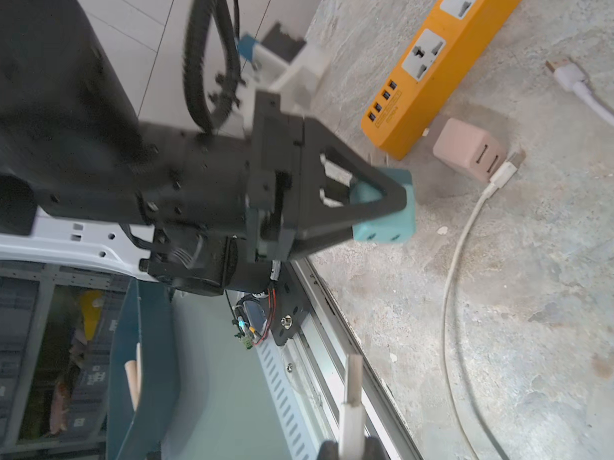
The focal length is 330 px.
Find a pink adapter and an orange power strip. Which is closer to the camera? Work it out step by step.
Pink adapter: pixel (467, 148), depth ≈ 23.2 cm
Orange power strip: pixel (448, 49), depth ≈ 27.1 cm
Depths: 23.2 < 27.1
Answer: pink adapter
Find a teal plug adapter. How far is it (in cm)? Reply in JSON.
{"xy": [383, 219], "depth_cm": 23.1}
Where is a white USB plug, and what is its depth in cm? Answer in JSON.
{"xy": [353, 411], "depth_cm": 9.5}
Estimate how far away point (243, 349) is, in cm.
48.6
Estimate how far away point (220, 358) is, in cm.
53.9
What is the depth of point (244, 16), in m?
0.550
